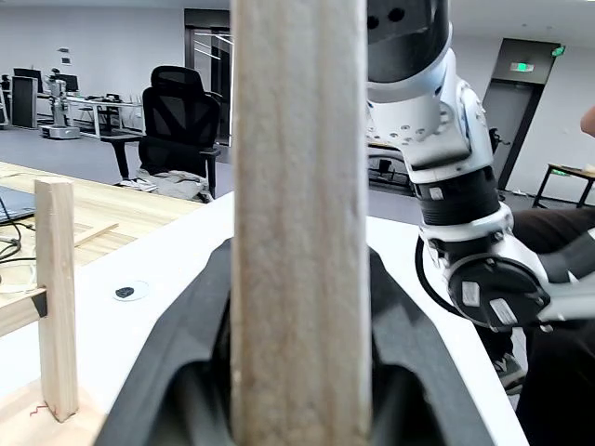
camera to pixel (38, 183) distance pls
a) 6.4 cm
b) 40.1 cm
c) 11.8 cm
d) 21.7 cm
d
Which sits in front relative to the camera, pixel (438, 154) or pixel (54, 417)?
a) pixel (54, 417)
b) pixel (438, 154)
b
How far is pixel (123, 236) from me, looking through this camera?
a) 29.6 cm
b) 142.1 cm
c) 311.6 cm
d) 64.8 cm
d
Tell me which of pixel (482, 295) and pixel (99, 396) is more distant from the lens.
a) pixel (482, 295)
b) pixel (99, 396)
b
Can you tell how far pixel (46, 181) is from the camera?
a) 214.7 cm
b) 21.7 cm
c) 100.0 cm
d) 46.6 cm
b
